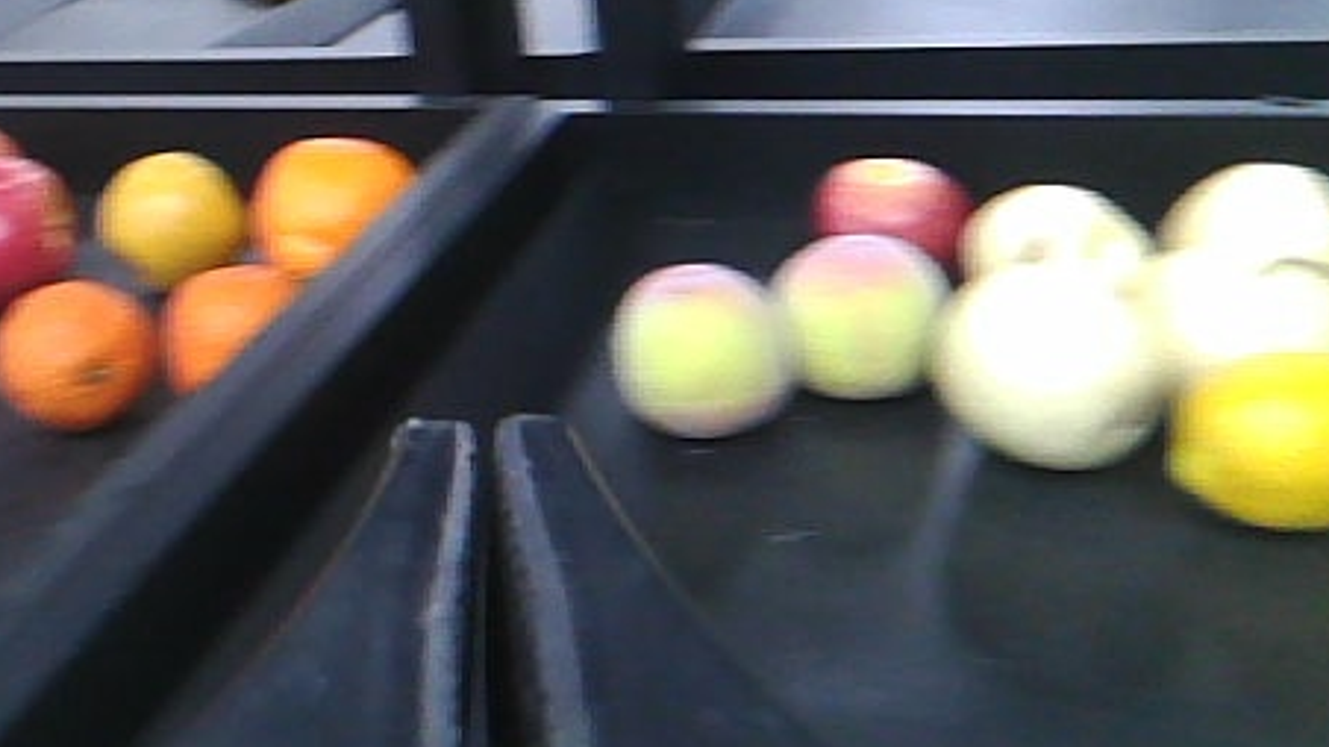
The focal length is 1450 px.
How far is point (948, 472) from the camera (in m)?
0.618
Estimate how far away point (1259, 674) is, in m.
0.487
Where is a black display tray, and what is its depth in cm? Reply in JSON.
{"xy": [130, 563], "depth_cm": 50.7}
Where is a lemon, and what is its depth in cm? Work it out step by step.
Pixel: (1286, 439)
Edges: (1293, 354), (1293, 527)
Size in pixels = 527 - 354 = 173 px
Real size ≈ 6.4 cm
Depth = focal length × real size / size in pixels = 1450 × 6.4 / 173 = 53.6 cm
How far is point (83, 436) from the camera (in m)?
0.738
